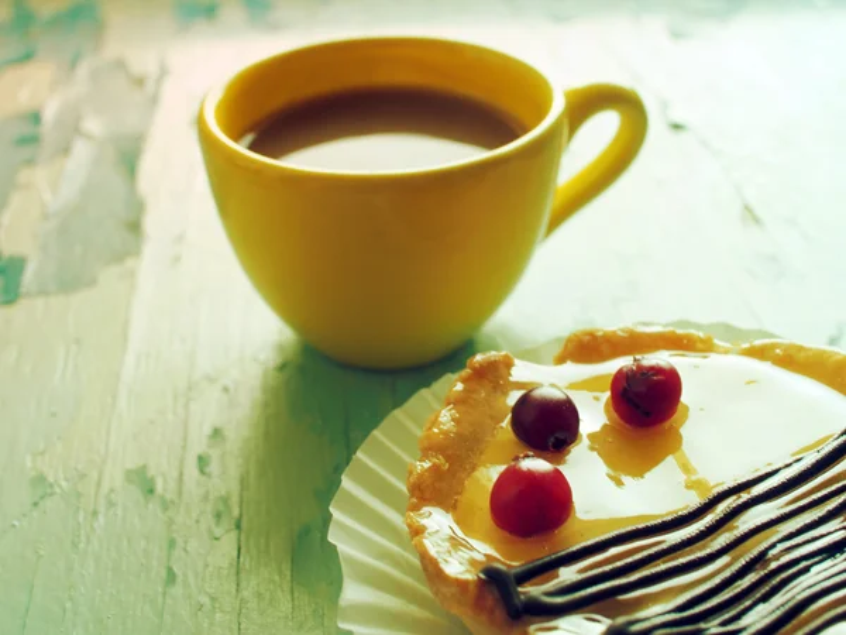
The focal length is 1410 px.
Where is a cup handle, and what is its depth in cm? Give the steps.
Pixel: (609, 155)
Edge pixels: (547, 234), (622, 88)
Apparent size = sqrt((622 - 547)^2 + (234 - 88)^2) = 164 px
Physical size ≈ 4.1 cm
Depth = focal length * physical size / apparent size = 1410 * 4.1 / 164 = 35.2 cm
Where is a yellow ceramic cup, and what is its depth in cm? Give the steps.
Pixel: (411, 219)
Edge pixels: (229, 236), (639, 143)
Apparent size = sqrt((639 - 229)^2 + (236 - 143)^2) = 420 px
Physical size ≈ 9.7 cm
Depth = focal length * physical size / apparent size = 1410 * 9.7 / 420 = 32.6 cm
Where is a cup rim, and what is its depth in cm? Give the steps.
Pixel: (350, 174)
Edge pixels: (200, 117), (564, 106)
Apparent size = sqrt((564 - 200)^2 + (117 - 106)^2) = 364 px
Physical size ≈ 8.4 cm
Depth = focal length * physical size / apparent size = 1410 * 8.4 / 364 = 32.5 cm
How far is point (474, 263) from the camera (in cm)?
32.2
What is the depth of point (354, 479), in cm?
30.6
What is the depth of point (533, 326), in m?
0.366
